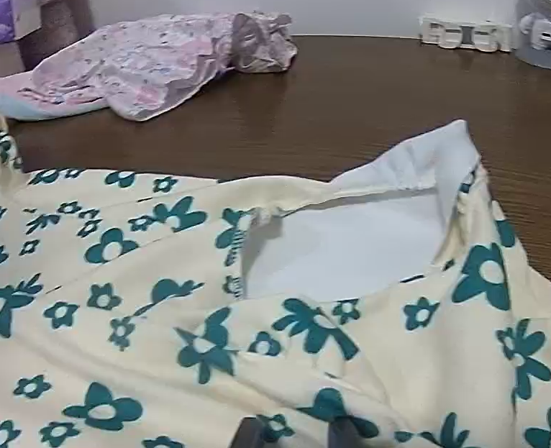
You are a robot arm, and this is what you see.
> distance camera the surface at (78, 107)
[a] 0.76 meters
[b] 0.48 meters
[b] 0.48 meters
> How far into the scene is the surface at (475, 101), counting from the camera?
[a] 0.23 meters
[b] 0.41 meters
[b] 0.41 meters
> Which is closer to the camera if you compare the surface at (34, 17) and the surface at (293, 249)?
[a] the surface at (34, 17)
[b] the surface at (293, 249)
[b] the surface at (293, 249)
